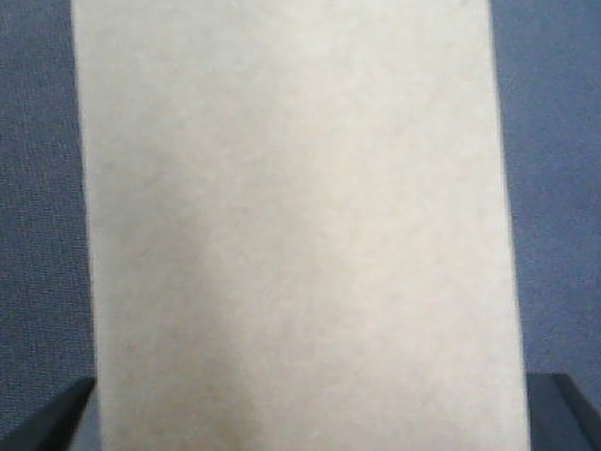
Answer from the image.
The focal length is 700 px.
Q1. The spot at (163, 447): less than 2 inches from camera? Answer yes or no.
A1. No.

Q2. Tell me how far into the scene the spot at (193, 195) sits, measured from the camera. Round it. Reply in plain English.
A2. The camera is 3 inches from the spot at (193, 195).

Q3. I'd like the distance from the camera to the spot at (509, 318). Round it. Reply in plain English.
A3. 3 inches from the camera.

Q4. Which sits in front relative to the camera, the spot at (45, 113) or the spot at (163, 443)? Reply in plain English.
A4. Going with the spot at (163, 443).

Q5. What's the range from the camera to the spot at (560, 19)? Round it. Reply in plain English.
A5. That's 16 inches.

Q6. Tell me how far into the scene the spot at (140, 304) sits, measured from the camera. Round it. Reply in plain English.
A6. Around 3 inches.

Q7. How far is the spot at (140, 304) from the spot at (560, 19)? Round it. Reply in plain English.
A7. 15 inches or so.

